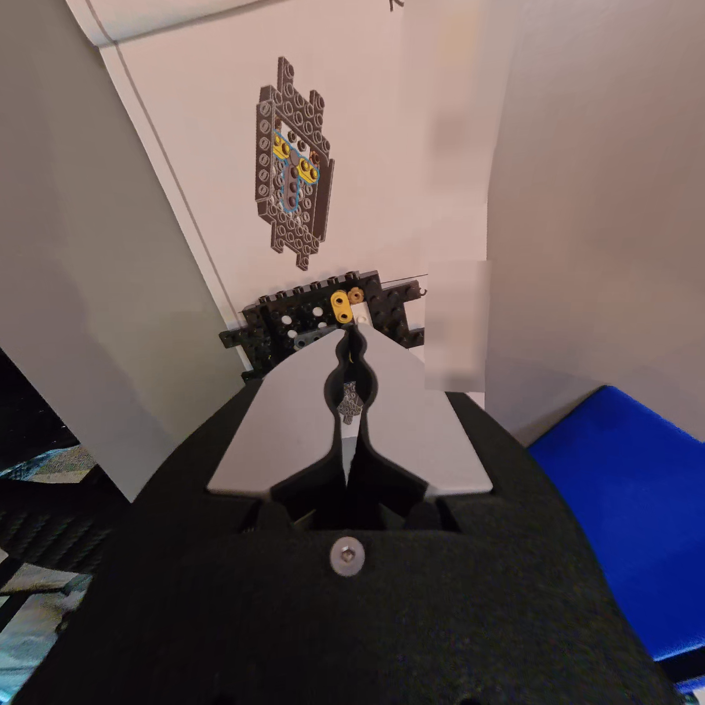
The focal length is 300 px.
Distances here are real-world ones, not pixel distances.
est. distance the spot at (132,629) to the spot at (617,60) ... 19.5 cm
more remote of the spot at (679,353) and the spot at (617,60) ... the spot at (679,353)
the spot at (679,656) z-depth ... 17.9 cm
